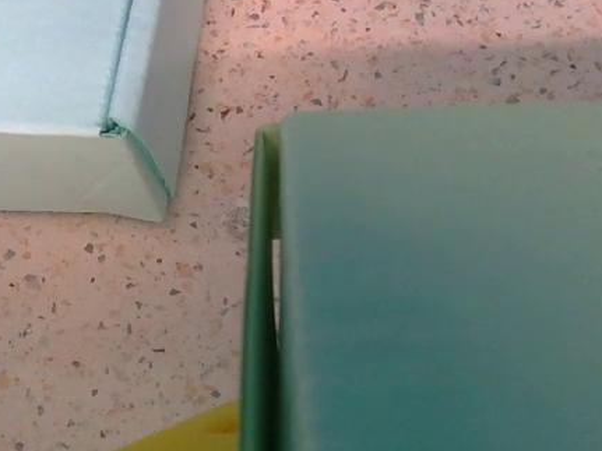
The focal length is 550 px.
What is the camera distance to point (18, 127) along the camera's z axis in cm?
10.5

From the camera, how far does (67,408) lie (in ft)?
0.431

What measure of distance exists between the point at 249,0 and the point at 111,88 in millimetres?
71

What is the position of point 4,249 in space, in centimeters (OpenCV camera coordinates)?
(-8.0, 0.6, 14.2)

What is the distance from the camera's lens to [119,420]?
131 millimetres

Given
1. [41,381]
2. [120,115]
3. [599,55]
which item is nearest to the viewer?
[120,115]

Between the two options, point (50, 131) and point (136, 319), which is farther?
point (136, 319)

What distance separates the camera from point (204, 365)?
134mm

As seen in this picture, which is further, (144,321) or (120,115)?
(144,321)

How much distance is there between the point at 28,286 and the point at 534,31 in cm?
15.8

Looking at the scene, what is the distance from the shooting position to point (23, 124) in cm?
10.5

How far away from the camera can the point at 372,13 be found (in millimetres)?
160

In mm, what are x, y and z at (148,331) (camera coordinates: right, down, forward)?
(-39, 27, 136)

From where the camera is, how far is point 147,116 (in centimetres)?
11.1

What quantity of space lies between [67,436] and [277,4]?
131 millimetres

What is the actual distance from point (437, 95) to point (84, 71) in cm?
9.4

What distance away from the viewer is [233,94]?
154 mm
